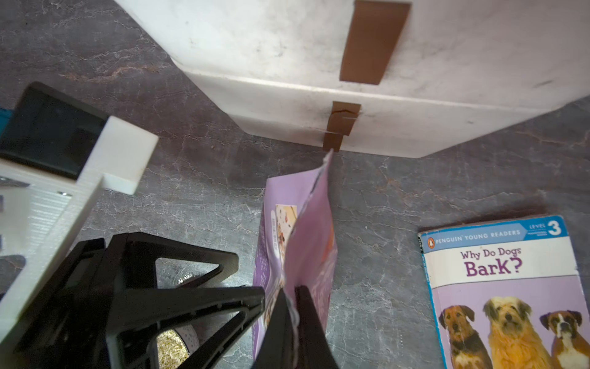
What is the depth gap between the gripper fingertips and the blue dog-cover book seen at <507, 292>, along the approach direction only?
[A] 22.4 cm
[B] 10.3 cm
B
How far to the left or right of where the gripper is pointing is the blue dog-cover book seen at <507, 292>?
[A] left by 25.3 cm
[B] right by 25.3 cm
B
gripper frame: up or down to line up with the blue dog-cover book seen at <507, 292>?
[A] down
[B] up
A
